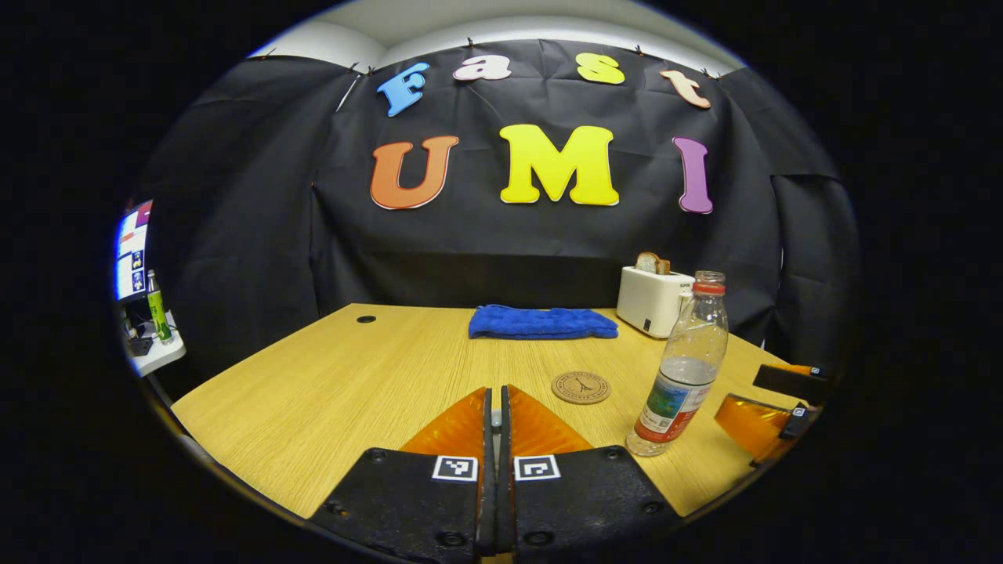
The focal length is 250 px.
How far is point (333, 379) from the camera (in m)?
0.296
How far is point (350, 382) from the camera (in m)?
0.298
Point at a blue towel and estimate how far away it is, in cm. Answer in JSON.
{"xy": [499, 322], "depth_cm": 53.9}
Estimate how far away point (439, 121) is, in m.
0.659
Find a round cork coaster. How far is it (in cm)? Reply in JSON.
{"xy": [580, 388], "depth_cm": 31.5}
